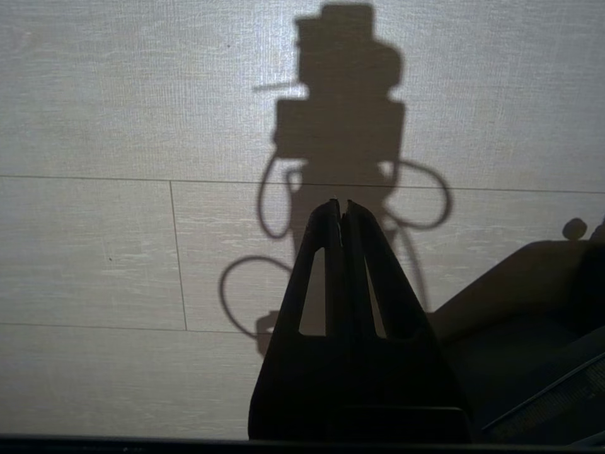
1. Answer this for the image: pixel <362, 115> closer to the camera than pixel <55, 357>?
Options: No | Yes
Yes
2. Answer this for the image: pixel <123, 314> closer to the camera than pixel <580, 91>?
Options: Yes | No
No
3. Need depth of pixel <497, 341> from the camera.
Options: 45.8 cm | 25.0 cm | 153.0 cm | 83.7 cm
45.8 cm
